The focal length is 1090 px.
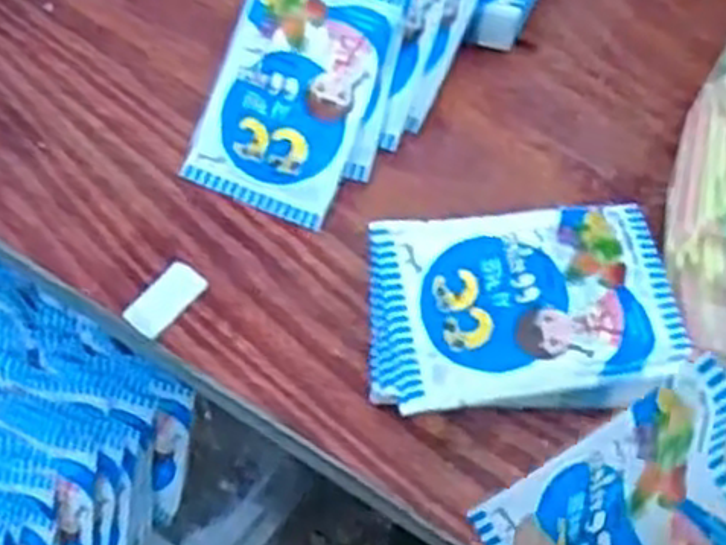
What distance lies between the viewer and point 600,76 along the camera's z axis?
47.9 centimetres

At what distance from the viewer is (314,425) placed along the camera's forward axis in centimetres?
40.8

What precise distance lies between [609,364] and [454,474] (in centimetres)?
6.9

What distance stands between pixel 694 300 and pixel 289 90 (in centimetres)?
18.3

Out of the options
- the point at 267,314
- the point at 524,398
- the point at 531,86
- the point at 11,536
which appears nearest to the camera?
the point at 524,398

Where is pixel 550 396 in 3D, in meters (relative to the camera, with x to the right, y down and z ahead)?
(0.067, 0.044, 0.386)

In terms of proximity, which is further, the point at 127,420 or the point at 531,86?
the point at 127,420

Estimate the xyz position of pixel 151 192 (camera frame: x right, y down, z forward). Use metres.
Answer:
(-0.089, -0.034, 0.466)

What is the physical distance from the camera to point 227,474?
2.041 ft

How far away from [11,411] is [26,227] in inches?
6.14

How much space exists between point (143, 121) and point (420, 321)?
0.171 meters

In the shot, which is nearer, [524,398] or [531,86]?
[524,398]

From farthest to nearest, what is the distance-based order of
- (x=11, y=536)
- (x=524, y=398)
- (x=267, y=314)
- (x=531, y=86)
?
(x=11, y=536) → (x=531, y=86) → (x=267, y=314) → (x=524, y=398)

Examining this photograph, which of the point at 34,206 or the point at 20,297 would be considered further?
the point at 20,297

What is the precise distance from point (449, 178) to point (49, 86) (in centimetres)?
18.6

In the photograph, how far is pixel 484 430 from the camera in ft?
1.320

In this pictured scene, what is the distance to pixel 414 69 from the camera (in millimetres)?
460

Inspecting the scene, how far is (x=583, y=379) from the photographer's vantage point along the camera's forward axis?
15.10 inches

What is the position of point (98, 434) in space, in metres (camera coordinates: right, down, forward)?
(-0.134, 0.082, 0.563)

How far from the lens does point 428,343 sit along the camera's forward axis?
39.4 centimetres

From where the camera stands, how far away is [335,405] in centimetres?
41.1

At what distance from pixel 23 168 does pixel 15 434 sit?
163mm

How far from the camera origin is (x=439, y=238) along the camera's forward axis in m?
0.415
